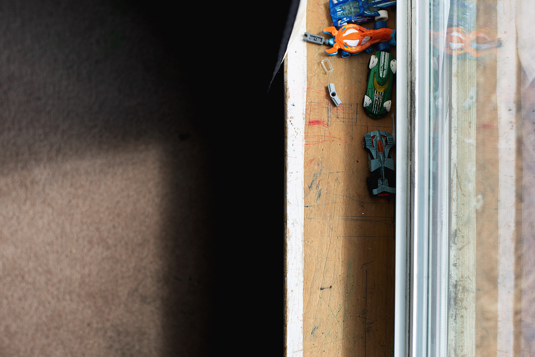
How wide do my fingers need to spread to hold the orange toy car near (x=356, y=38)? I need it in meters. It measures about 0.031 m.
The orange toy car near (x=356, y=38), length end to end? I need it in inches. It's about 2.6 in long.
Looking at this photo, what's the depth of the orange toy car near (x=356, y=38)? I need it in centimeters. Looks like 45.5 cm.
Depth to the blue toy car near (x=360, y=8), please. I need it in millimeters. 463 mm from the camera.
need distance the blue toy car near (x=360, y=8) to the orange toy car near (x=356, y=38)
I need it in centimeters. That's roughly 3.6 cm.
